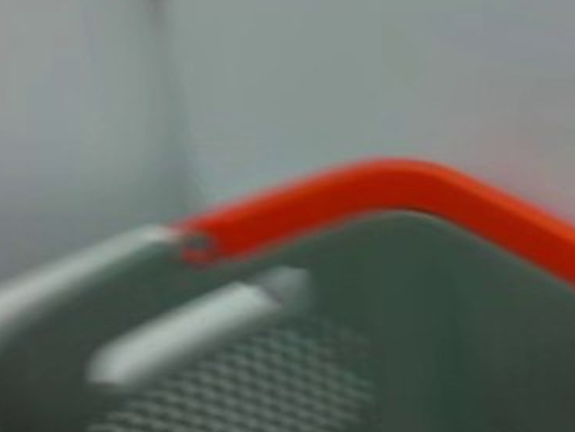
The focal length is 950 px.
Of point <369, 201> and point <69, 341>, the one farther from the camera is point <369, 201>.
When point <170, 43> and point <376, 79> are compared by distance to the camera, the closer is point <376, 79>.
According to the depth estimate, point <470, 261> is 462 mm from the camera.
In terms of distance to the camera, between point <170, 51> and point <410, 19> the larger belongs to point <170, 51>.
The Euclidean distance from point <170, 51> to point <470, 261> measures 399 mm.
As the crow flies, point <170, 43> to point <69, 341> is 435 mm.
